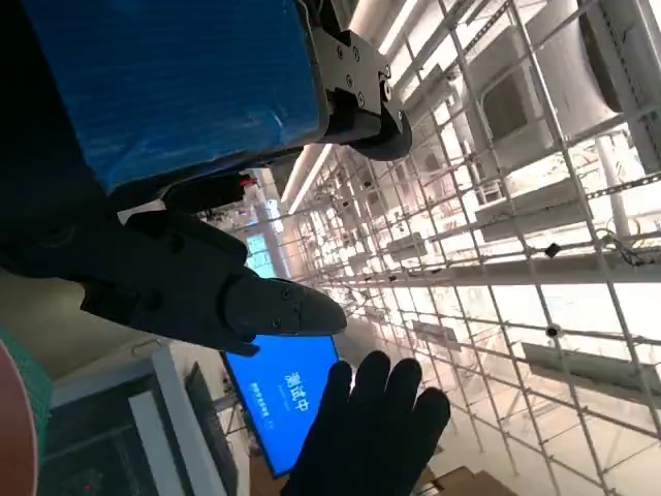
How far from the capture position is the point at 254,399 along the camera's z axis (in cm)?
123.8

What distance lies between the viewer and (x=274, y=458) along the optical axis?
1.266 metres

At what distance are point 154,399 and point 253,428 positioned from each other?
356 millimetres

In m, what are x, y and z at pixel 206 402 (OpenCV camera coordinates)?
(-0.363, 0.448, 1.191)

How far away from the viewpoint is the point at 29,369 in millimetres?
481

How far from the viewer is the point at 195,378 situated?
118.0cm

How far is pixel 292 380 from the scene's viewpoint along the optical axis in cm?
126.8

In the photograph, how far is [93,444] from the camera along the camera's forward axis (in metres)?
0.999

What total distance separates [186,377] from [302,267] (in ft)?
15.044

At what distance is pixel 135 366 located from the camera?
3.341ft

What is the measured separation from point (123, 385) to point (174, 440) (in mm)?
190

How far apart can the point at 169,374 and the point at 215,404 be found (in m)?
0.329

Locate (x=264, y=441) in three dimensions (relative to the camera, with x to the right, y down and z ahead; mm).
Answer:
(-200, 595, 1255)

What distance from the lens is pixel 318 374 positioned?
129.0cm
